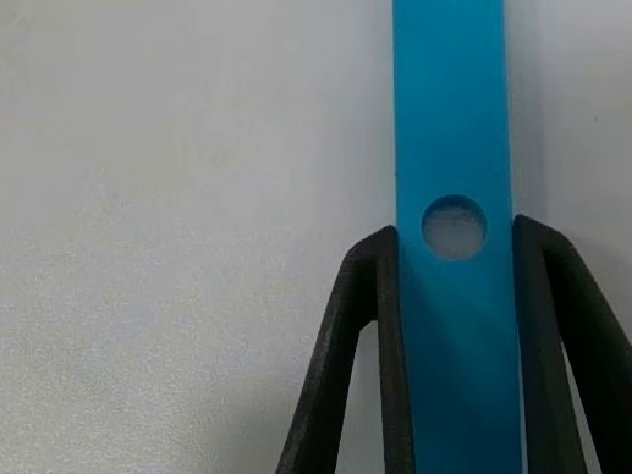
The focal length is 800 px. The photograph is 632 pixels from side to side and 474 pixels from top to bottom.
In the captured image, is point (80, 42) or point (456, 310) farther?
point (80, 42)

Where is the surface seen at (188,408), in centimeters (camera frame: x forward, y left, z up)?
(12.6, 2.0, -2.7)

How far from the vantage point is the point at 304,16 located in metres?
0.14

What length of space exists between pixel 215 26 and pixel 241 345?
54 millimetres

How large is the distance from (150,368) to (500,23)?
7.8cm

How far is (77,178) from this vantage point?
13.5 cm

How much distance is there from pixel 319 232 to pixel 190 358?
0.094 feet

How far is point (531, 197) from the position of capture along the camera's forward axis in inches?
5.04

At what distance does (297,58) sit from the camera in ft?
0.45

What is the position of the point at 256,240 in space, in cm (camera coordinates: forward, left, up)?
(13.0, 0.9, -0.1)

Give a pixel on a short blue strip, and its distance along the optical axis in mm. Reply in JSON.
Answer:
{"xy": [456, 202], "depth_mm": 123}

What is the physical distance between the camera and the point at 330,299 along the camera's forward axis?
4.55 inches

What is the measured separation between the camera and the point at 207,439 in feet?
0.41

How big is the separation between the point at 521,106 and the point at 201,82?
0.176ft

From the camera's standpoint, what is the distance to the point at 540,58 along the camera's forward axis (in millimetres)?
133

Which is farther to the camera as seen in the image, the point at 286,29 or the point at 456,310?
the point at 286,29

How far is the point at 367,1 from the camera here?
0.14 m
